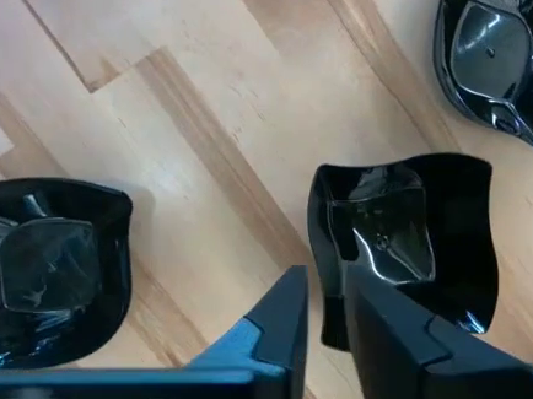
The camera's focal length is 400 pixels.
> sideways + vertical offset from gripper axis to the glossy black plate near (515, 44)
[cm] Answer in JSON. Use signs: + is right and up.
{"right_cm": 9, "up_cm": 7}
> How close are the fingertips to the black wavy-rimmed mini plate near (23, 278), distance-wise? [cm] Answer in JSON.
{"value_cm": 15}
> How far ahead of your fingertips is the glossy black plate near (515, 44), counting only the way the gripper faces? [cm] Answer in JSON.
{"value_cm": 11}
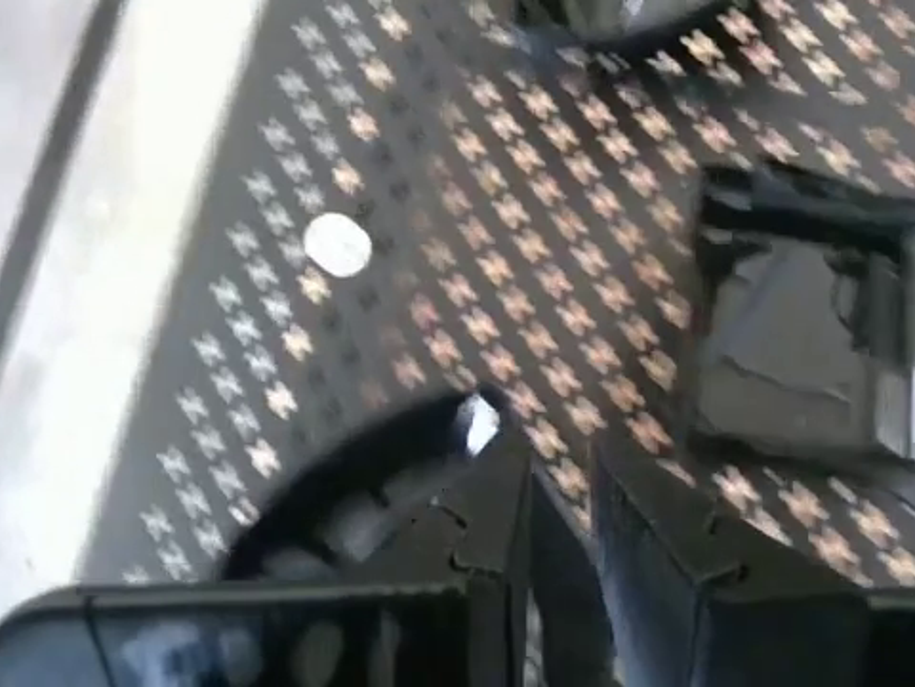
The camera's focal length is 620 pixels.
> sideways + vertical offset from gripper axis to the small round white sticker
[cm] Answer in JSON. Positive means right and up.
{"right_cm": -6, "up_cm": 3}
> How far ahead of your fingertips is the small round white sticker, counting only the way the gripper faces? [cm] Answer in JSON.
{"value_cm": 7}
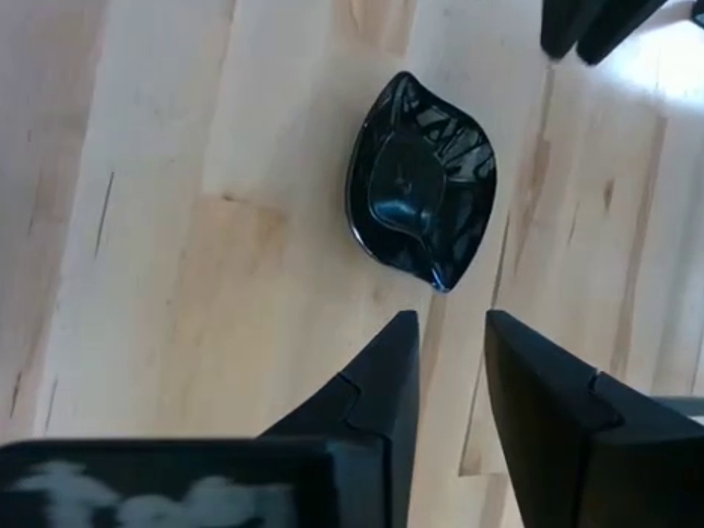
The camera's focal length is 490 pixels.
> How far ahead of your fingertips is the glossy dark mini plate near (421, 189), counting only the way the gripper faces? [cm] Answer in JSON.
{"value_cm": 15}
